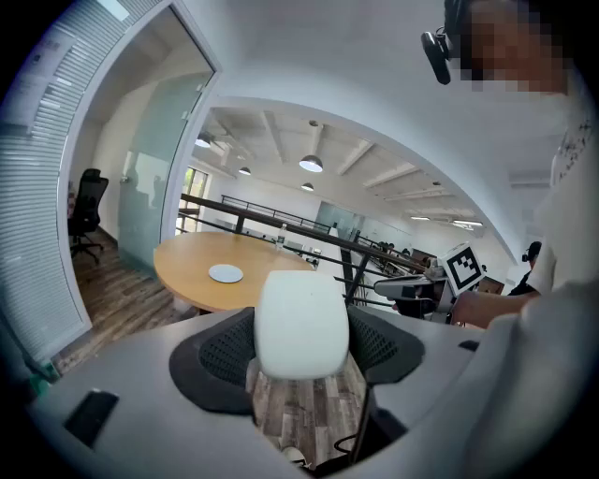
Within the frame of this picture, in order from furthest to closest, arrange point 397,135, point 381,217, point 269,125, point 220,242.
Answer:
point 381,217, point 269,125, point 397,135, point 220,242

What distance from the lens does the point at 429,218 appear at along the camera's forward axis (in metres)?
4.947

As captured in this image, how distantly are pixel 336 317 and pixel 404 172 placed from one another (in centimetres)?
522.5

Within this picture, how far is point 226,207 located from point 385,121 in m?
1.903

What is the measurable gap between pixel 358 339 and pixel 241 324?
68mm

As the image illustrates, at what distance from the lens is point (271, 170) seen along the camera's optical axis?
6.468 meters

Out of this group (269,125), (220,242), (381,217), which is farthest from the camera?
(381,217)

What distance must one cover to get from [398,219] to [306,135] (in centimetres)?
604.1

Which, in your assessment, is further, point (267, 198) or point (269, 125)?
point (267, 198)

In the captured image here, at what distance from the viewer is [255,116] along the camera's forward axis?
10.647 ft

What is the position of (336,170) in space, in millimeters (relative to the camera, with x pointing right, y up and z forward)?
(1753, 3149, 6192)

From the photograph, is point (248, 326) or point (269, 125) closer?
point (248, 326)

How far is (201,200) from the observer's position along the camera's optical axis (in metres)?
1.307

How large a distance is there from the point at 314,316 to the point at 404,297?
0.252m

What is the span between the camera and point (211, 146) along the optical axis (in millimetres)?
3644

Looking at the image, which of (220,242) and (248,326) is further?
(220,242)

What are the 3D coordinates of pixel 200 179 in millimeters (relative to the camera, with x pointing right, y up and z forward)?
(-4194, 2476, 5042)

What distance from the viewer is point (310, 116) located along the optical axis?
4.026 feet

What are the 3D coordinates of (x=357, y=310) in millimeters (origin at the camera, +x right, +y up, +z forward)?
(36, -46, 79)

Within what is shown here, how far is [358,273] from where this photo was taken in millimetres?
1399

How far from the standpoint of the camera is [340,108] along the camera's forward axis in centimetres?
108.3

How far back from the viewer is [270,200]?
681.0 cm

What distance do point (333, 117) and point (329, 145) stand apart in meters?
3.872
